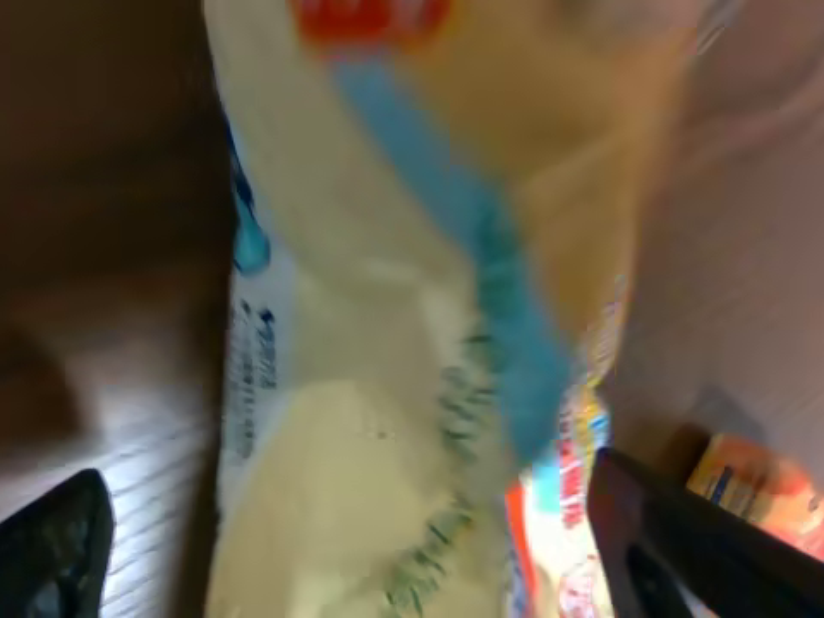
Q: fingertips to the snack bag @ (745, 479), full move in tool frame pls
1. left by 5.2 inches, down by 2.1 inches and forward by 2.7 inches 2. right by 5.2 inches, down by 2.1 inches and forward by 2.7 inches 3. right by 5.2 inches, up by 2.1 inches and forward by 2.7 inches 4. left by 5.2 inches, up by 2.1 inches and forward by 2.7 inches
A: 2.
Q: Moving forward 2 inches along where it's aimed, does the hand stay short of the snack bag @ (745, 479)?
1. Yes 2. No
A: 1.
